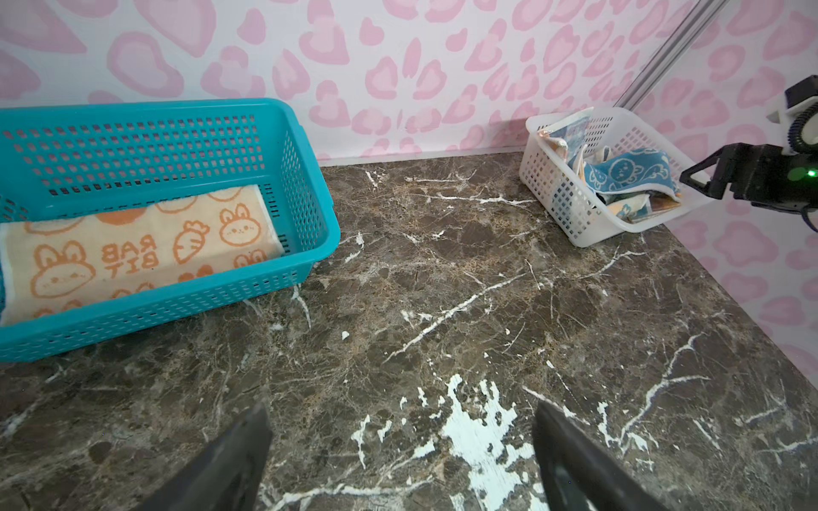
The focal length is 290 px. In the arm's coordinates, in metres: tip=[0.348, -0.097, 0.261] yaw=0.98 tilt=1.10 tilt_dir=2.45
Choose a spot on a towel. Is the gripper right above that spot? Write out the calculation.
Towel: pixel (72, 263)
Spot straight below the gripper: (344, 458)
Error right in the picture ≈ -0.311 m
Error up in the picture ≈ 0.164 m
Picture right, in the arm's axes = (cos(yaw), sin(yaw)) = (cos(0.98), sin(0.98)) = (0.557, 0.830)
Picture up, in the arm's axes = (-sin(yaw), cos(yaw)) = (-0.830, 0.557)
Move = error right × picture right + error up × picture up = -0.311 × (0.557, 0.830) + 0.164 × (-0.830, 0.557) = (-0.309, -0.167) m
Target = tip + move = (0.348, -0.097) + (-0.309, -0.167) = (0.039, -0.264) m
Length of the move = √((-0.309)² + (-0.167)²) = 0.351 m
Lined up (within 0.02 m)? 0.351 ≥ 0.02, so no
